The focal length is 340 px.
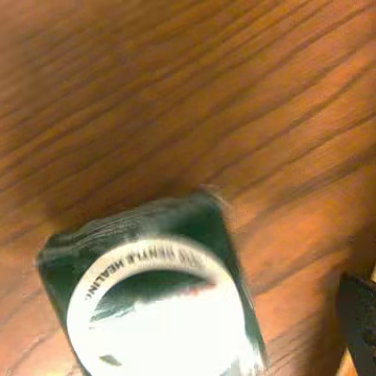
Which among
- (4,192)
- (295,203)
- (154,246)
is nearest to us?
(154,246)

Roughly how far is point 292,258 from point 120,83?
106 mm

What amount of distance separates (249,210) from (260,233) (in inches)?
0.44

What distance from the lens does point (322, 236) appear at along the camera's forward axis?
0.15m

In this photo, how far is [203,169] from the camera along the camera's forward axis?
0.15m

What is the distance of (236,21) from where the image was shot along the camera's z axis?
149 millimetres

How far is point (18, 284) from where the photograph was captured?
13.3 cm

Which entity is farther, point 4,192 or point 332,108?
point 332,108

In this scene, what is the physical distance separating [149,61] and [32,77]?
49 millimetres

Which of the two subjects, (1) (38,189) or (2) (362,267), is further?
(2) (362,267)

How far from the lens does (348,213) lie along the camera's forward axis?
157 millimetres

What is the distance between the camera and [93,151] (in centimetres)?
13.9

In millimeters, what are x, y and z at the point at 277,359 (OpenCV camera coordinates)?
(38, 75, 152)

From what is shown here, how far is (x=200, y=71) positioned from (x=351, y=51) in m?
0.07

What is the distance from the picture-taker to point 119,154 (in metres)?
0.14

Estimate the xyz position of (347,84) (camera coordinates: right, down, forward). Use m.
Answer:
(0.070, -0.046, 0.157)

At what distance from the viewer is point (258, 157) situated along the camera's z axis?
0.15 m

